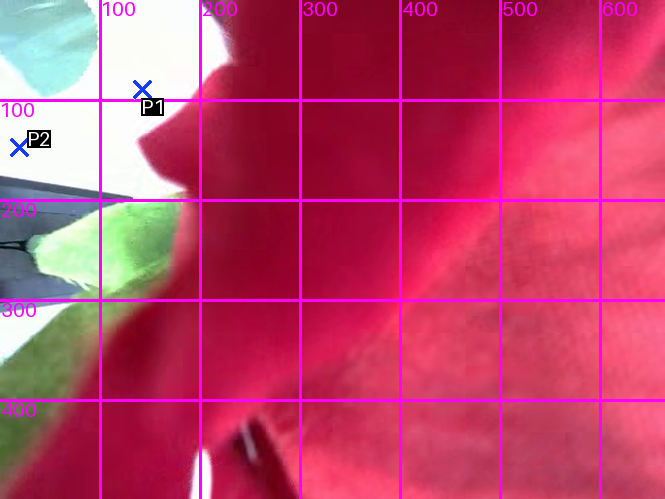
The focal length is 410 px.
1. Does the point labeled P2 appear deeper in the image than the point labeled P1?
Nope
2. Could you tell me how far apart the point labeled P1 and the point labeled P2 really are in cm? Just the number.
12.5
